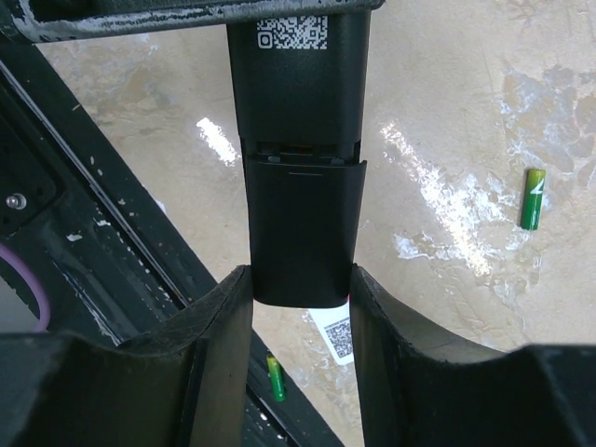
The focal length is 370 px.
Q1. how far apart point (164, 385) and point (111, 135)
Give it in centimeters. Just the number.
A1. 28.4

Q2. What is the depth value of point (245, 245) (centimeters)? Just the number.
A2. 29.0

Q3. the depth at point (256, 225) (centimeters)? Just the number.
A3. 12.9

